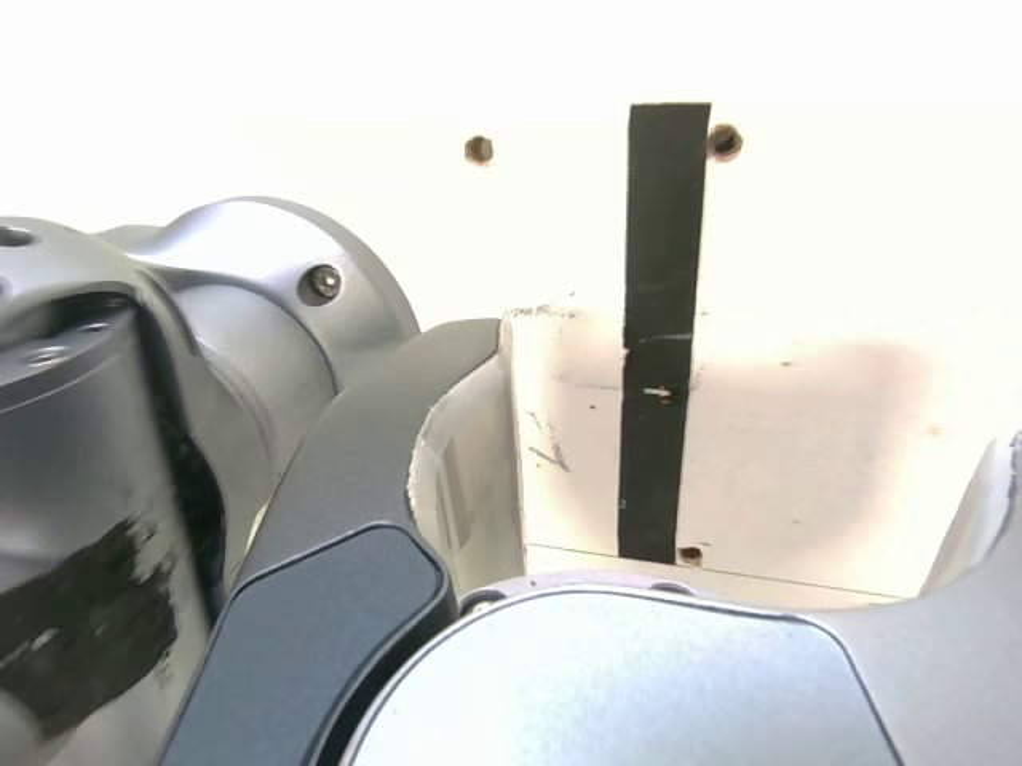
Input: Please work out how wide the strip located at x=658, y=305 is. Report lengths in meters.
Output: Close to 0.02 m.
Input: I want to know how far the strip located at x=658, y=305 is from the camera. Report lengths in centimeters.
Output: Somewhere near 18 cm.
